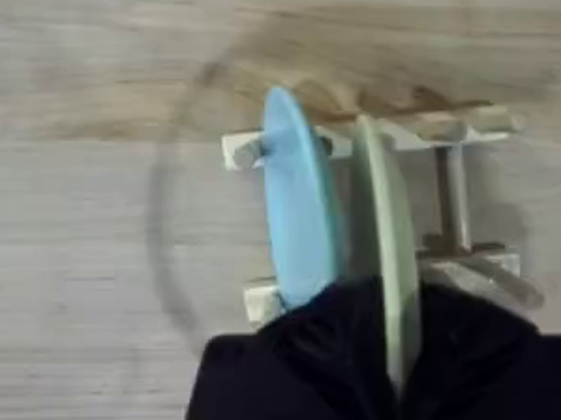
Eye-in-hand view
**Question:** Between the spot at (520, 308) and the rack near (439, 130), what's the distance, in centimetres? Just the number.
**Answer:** 9.9

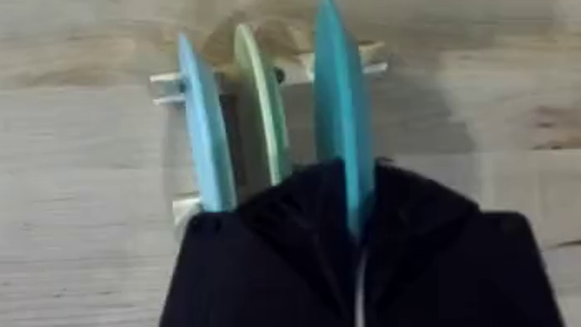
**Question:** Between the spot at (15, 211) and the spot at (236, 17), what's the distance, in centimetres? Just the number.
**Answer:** 15.9

